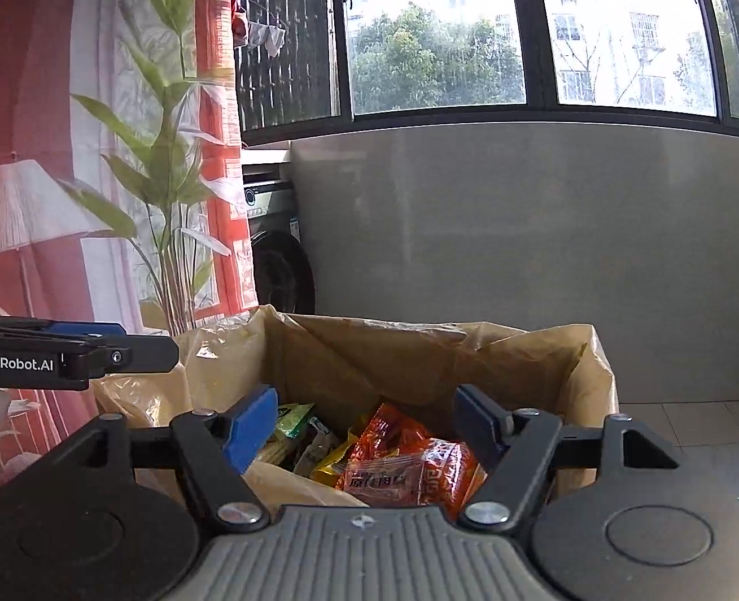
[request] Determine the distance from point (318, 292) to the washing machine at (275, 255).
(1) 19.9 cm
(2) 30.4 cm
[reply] (2)
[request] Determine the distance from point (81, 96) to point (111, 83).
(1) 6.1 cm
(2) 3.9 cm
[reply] (1)
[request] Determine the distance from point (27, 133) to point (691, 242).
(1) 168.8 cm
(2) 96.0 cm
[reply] (1)
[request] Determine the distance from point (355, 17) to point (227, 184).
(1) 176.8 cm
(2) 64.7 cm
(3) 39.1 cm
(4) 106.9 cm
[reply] (4)
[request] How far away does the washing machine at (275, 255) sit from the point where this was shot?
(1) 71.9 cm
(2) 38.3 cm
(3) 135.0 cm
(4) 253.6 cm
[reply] (3)
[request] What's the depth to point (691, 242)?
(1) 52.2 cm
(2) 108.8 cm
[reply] (2)
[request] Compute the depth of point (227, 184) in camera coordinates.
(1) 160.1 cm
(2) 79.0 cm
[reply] (2)
